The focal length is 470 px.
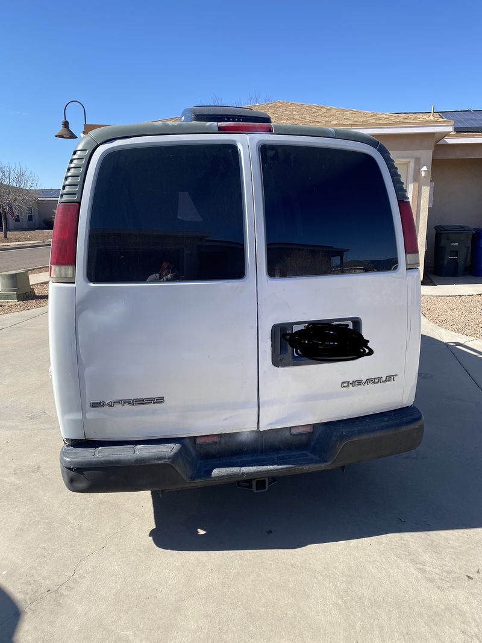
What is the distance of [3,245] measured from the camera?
3556 cm

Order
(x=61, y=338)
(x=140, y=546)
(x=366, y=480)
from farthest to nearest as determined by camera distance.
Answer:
1. (x=366, y=480)
2. (x=140, y=546)
3. (x=61, y=338)

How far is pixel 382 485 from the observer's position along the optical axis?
10.7 ft

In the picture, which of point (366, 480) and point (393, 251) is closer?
point (393, 251)

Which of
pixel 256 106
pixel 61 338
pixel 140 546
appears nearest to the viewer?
pixel 61 338

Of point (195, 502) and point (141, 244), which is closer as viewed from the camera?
point (141, 244)

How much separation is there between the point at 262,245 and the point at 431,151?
30.6 ft

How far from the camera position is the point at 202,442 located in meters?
2.50

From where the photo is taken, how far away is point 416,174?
10305mm

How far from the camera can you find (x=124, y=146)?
232 centimetres

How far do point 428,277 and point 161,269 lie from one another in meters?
10.6

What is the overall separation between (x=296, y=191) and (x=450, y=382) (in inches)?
141

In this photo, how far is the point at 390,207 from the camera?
2.66 m

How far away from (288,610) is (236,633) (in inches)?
10.8

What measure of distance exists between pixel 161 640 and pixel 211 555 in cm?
57

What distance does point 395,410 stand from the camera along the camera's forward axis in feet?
9.09

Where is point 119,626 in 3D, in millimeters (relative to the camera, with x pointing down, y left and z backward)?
(1396, 556, -2143)

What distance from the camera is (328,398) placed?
2.57 m

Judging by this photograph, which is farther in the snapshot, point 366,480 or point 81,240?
point 366,480

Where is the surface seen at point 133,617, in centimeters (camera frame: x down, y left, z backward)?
(138, 50, -219)

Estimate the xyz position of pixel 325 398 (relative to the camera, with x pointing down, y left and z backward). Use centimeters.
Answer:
(42, -46, -256)

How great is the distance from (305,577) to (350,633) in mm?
369

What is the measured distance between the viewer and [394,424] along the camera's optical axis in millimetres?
2650
